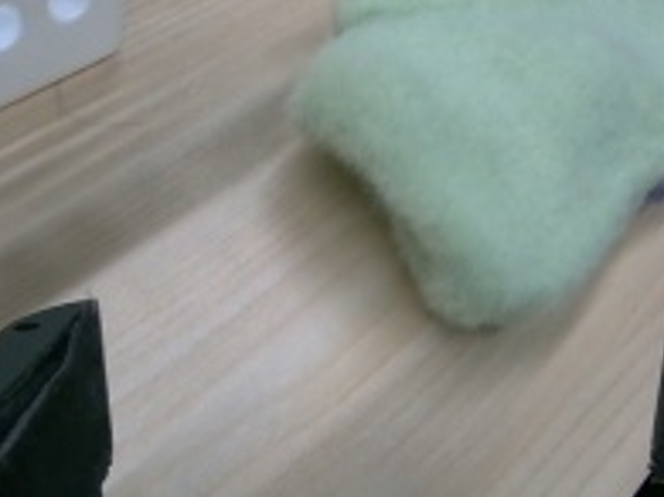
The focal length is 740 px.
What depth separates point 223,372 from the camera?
0.13 meters

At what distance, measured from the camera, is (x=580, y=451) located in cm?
13.8

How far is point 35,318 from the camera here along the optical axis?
0.283ft

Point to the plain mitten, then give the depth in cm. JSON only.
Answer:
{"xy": [526, 117], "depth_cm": 14.6}

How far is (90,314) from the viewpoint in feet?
0.29

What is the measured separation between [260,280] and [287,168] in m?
0.03

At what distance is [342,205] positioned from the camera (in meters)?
0.16

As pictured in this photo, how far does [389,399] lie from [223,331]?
33mm

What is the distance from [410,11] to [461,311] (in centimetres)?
6.9

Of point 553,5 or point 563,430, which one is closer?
point 563,430

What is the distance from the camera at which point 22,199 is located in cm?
14.4

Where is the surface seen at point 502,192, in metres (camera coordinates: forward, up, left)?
(0.141, 0.010, -0.032)

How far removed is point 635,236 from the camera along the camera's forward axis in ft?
0.56

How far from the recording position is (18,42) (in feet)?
0.47

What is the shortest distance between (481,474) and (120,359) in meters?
0.07

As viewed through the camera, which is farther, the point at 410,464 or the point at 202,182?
the point at 202,182

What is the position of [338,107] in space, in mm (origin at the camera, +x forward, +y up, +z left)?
(144, 27, -1)

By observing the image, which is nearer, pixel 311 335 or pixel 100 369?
pixel 100 369
